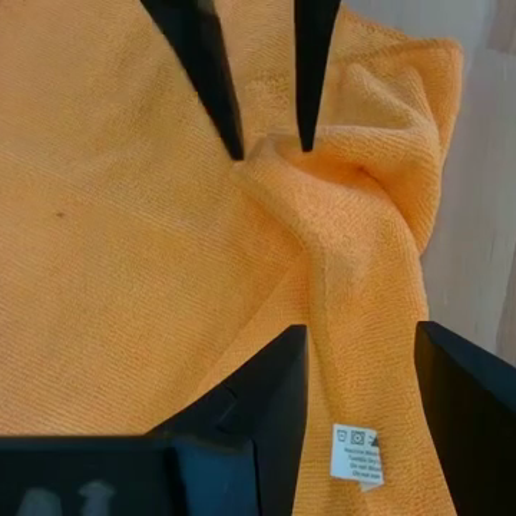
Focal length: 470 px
**fingertips to the raised ridge near (283,171), full move in tool frame pls
(Unit: m) Roughly is fine.**
left 0.02 m, up 0.03 m, forward 0.09 m

**How far ahead along the tool axis is the white tag near (353,452) from the TCP in m? Roughly is fine.**
0.06 m

**Tell me if the tool tip is pointed at the white tag near (353,452) with no more than 0.04 m of miss.**
nope

